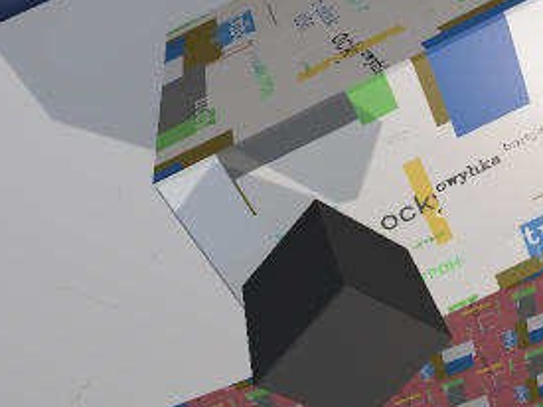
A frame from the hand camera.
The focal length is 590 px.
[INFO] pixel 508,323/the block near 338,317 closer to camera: The block near 338,317
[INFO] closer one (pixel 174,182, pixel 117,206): Pixel 174,182
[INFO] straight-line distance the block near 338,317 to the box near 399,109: 41mm
